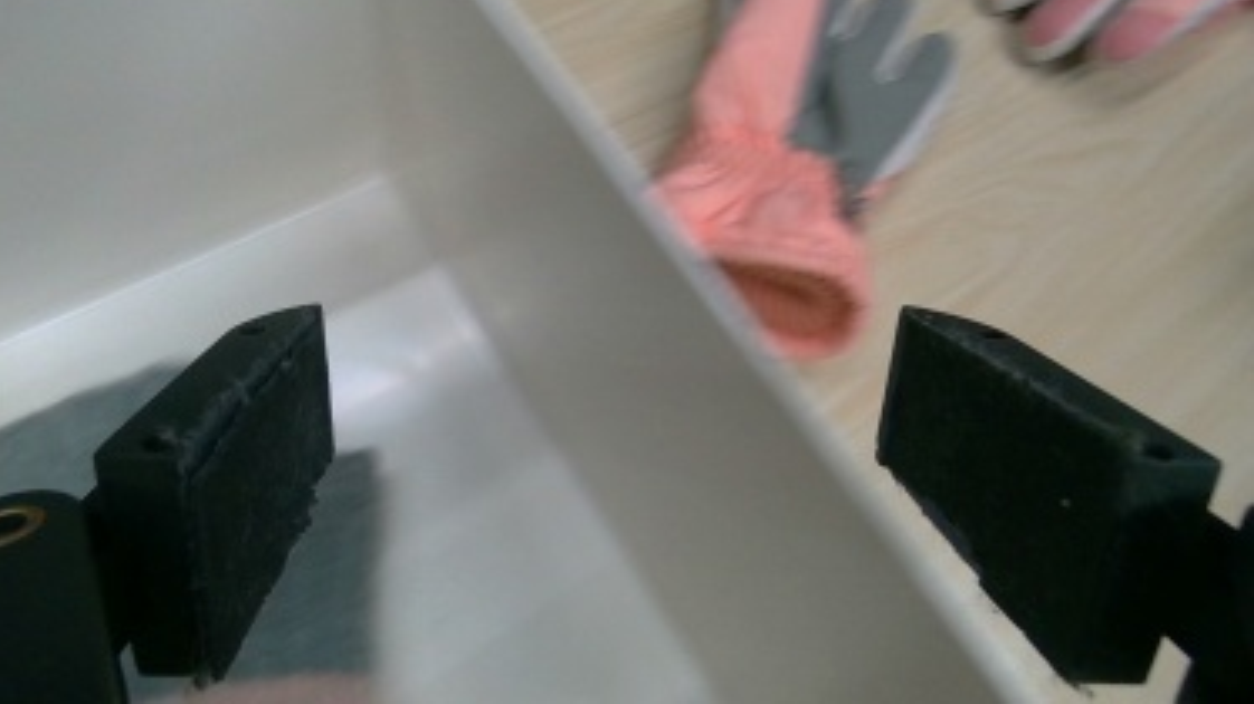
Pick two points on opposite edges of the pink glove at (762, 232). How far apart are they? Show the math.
True span ≈ 13.3 cm
Edge pixels: (732, 20), (779, 349)
Span in pixels = sqrt((779 - 732)^2 + (349 - 20)^2) = 332 px
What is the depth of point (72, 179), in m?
0.217
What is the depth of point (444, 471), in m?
0.252
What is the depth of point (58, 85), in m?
0.192
